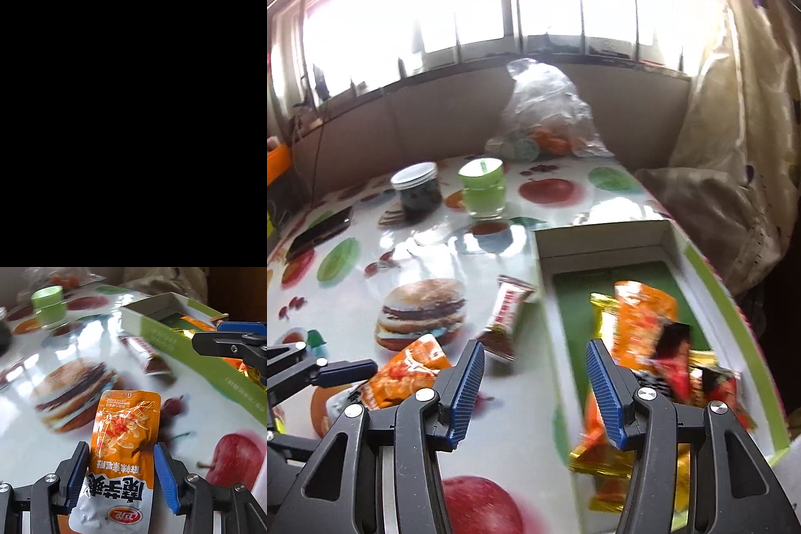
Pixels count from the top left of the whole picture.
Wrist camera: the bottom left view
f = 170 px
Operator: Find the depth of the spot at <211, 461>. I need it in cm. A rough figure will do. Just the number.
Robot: 13
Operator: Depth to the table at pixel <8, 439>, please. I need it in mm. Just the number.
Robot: 120
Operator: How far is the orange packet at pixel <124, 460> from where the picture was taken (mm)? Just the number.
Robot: 110
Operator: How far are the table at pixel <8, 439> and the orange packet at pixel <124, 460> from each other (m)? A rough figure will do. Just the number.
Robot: 0.11
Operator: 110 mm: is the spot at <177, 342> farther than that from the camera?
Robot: yes
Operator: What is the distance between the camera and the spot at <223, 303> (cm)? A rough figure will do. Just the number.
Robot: 69
